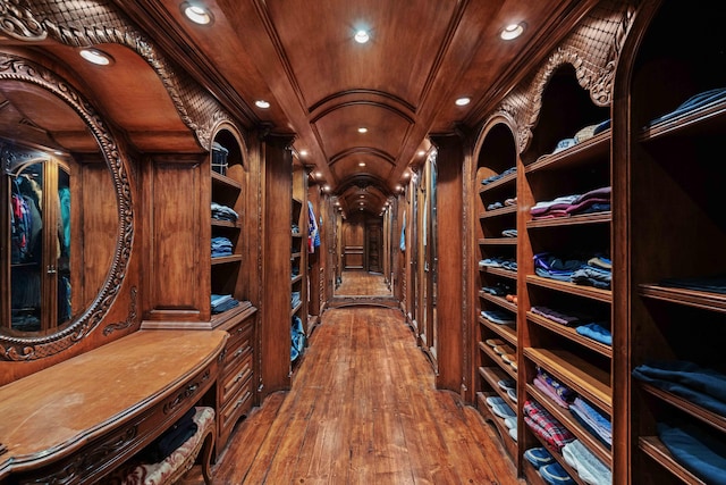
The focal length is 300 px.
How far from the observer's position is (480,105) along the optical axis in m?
2.33

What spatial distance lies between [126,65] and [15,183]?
69cm

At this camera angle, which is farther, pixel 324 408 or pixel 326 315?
pixel 326 315

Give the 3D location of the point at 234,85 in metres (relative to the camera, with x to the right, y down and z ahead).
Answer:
(-0.88, -1.07, 2.07)

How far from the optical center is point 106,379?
1.24m

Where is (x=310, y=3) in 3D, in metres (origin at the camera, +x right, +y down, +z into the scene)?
(-0.29, -1.31, 1.67)

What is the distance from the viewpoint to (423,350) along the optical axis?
394 cm

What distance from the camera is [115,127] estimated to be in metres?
1.71

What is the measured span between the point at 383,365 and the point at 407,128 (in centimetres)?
272

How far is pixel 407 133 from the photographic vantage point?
338 cm

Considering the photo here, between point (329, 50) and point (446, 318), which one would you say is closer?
point (329, 50)

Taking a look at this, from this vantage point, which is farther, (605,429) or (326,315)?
(326,315)

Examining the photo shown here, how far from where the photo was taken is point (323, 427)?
2.33 meters

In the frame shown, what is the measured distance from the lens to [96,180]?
5.27 feet

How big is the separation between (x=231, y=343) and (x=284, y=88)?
6.15 feet

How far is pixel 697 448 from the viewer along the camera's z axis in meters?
0.92

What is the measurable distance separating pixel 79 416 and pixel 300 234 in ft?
9.37

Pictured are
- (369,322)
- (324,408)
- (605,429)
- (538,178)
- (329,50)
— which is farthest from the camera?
(369,322)

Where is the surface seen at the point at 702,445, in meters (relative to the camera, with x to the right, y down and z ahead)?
(1.04, 0.62, 0.93)

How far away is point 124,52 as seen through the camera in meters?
1.35

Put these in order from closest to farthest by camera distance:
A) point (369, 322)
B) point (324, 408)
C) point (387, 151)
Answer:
point (324, 408), point (387, 151), point (369, 322)

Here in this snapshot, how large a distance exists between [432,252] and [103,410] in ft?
9.61

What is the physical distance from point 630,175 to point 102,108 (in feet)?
7.98
